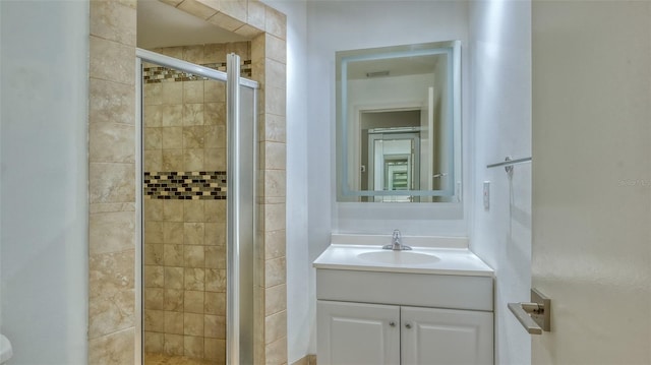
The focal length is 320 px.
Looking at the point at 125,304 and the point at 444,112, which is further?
the point at 444,112

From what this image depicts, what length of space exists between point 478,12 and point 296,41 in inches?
42.0

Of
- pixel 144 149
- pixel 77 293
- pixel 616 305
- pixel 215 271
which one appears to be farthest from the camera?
pixel 215 271

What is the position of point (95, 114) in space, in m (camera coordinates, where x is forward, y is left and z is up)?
(1.16, 0.84, 0.25)

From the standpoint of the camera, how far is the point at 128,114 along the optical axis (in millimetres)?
1253

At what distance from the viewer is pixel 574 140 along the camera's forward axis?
522 millimetres

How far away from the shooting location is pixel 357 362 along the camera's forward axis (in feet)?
5.27

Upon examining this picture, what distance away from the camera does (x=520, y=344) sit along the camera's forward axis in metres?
1.15

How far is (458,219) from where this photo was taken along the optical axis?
200 cm

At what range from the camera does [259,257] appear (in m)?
1.84

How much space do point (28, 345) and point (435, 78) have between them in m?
2.23

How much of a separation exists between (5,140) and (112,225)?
16.3 inches

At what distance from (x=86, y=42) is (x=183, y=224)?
87 centimetres

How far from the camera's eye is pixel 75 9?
1.11 metres

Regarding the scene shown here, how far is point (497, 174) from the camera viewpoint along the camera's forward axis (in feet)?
4.60

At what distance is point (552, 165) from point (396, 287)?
112 cm

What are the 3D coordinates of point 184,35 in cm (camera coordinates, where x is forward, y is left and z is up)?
(211, 93, 97)

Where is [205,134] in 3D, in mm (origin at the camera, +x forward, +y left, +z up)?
(1590, 595, 238)

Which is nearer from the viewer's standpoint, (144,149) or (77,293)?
(77,293)

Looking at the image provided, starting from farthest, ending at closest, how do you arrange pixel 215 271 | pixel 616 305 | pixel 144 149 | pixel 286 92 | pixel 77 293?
pixel 286 92, pixel 215 271, pixel 144 149, pixel 77 293, pixel 616 305

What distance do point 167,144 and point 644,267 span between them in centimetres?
160

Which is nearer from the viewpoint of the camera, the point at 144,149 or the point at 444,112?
the point at 144,149

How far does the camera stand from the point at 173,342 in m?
1.61
